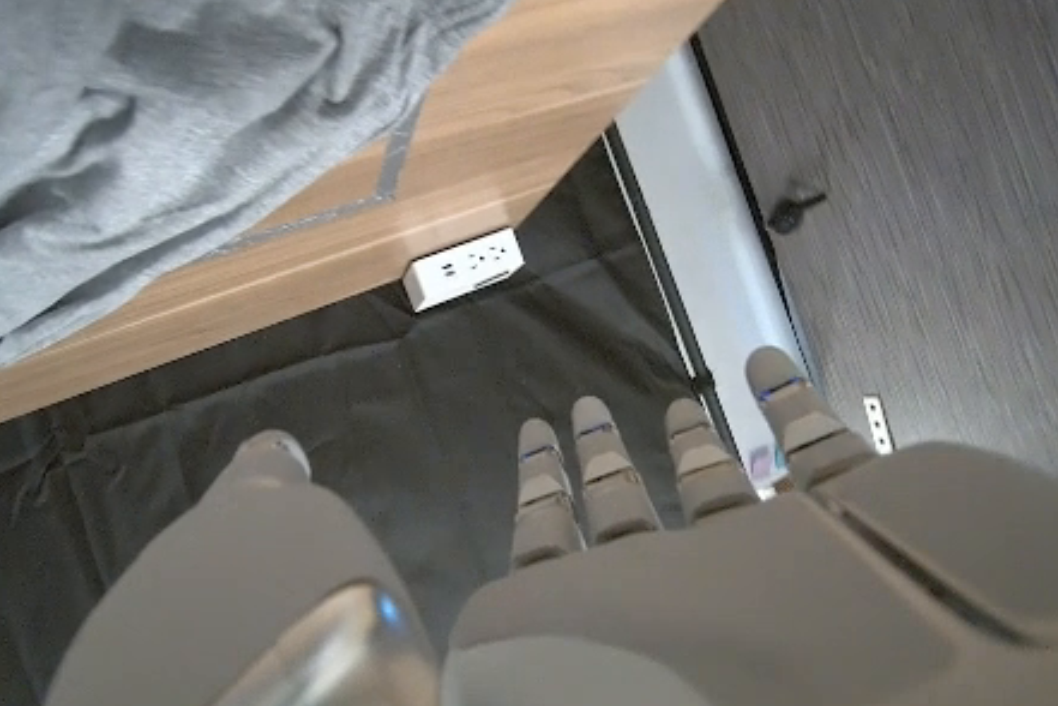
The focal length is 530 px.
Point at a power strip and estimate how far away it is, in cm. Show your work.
Location: (464, 267)
Edges: (406, 289), (519, 249)
Apparent size = √((519 − 406)² + (289 − 249)²) = 120 px
Actual size ≈ 15.3 cm
Distance = focal length × actual size / apparent size = 530 × 15.3 / 120 = 67.6 cm
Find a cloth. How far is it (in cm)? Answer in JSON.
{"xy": [5, 126], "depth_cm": 14.7}
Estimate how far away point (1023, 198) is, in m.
1.006
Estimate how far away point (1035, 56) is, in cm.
96.7
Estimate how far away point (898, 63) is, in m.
1.087
